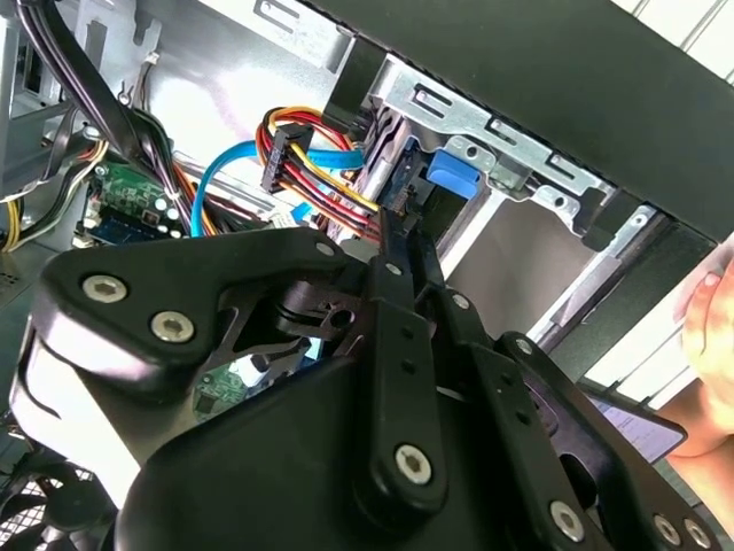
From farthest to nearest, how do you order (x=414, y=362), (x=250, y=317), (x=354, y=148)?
1. (x=354, y=148)
2. (x=250, y=317)
3. (x=414, y=362)

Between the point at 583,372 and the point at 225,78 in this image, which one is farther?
the point at 225,78

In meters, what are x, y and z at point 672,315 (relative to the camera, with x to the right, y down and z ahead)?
(0.252, 0.035, 0.368)

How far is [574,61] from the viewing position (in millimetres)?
118

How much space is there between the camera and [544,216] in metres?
0.233

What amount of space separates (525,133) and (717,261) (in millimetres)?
309

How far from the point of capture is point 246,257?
0.095 meters

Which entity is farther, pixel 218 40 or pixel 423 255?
pixel 218 40

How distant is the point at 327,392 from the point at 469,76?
3.58 inches

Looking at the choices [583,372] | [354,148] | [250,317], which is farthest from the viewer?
[354,148]

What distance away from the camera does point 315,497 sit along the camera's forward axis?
6.2cm

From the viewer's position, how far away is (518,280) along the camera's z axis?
0.232 metres

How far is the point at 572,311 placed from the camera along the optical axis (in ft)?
0.535

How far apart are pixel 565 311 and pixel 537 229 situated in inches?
3.22

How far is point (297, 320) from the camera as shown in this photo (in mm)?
111

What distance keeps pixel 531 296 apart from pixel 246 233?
0.155 metres

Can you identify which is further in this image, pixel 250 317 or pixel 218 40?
pixel 218 40

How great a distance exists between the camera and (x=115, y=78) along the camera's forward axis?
226 mm

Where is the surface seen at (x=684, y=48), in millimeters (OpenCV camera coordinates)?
(188, -132, 266)

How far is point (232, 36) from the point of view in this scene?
26.9 cm

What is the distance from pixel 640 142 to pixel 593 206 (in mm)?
24

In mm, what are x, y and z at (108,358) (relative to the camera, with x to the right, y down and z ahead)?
(-38, 13, 67)

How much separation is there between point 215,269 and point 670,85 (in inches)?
4.97
